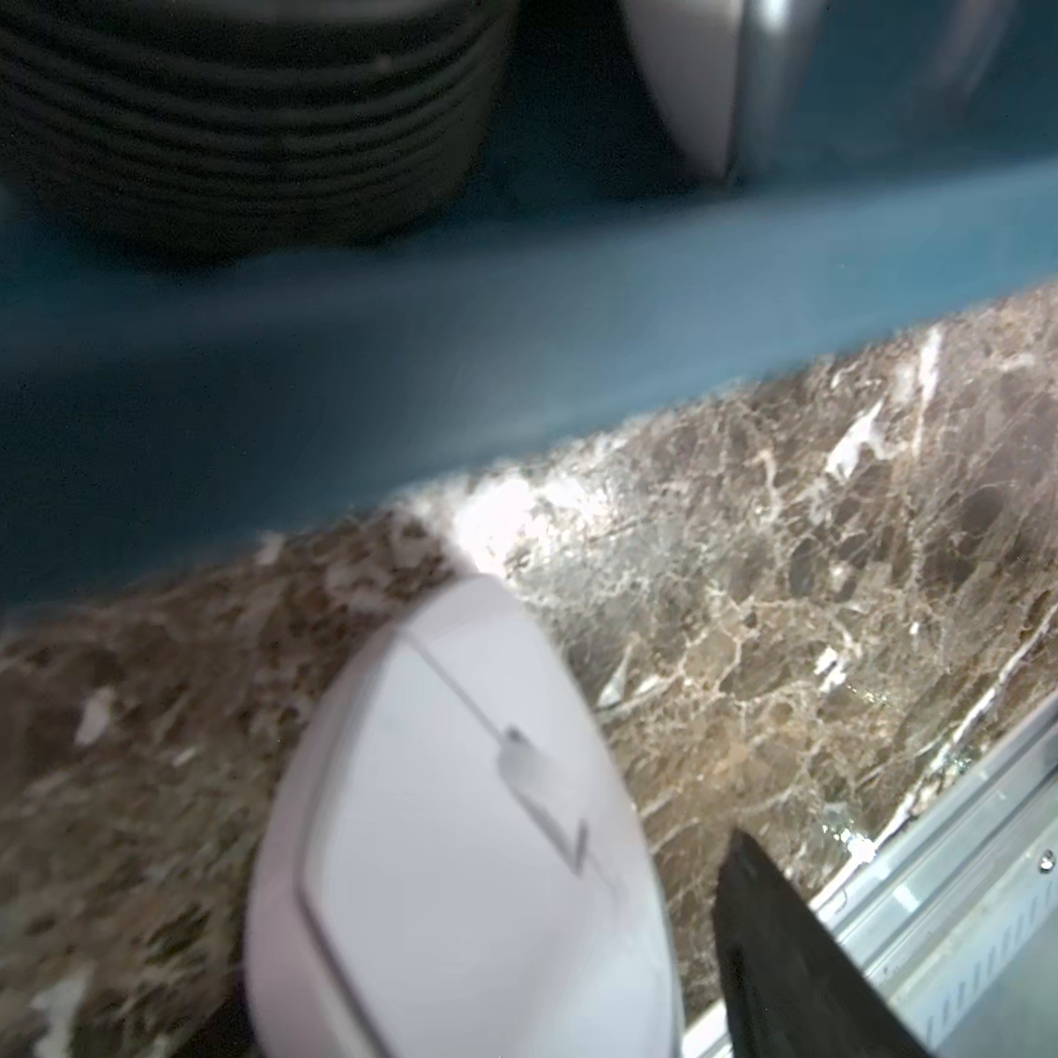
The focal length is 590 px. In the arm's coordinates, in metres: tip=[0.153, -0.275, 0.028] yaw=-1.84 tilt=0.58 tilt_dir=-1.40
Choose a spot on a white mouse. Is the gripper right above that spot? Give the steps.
White mouse: at (383, 957)
Going straight down, the gripper lands at: (512, 805)
Offset right in the picture ≈ -0.031 m
Offset up in the picture ≈ 0.009 m (measured in the arm's xy plane; from this camera angle, the point appears below the landing spot)
Picture right, in the arm's axes = (cos(yaw), sin(yaw)) = (cos(-1.84), sin(-1.84)) = (-0.266, -0.964)
Picture up, in the arm's axes = (-sin(yaw), cos(yaw)) = (0.964, -0.266)
Move = offset right * picture right + offset up * picture up = -0.031 * (-0.266, -0.964) + 0.009 * (0.964, -0.266) = (0.017, 0.027) m
New position = tip + move = (0.153, -0.275) + (0.017, 0.027) = (0.170, -0.248) m
Length of the move = sqrt(0.017^2 + 0.027^2) = 0.032 m
Lined up (within 0.02 m)? 0.032 >= 0.02, so no
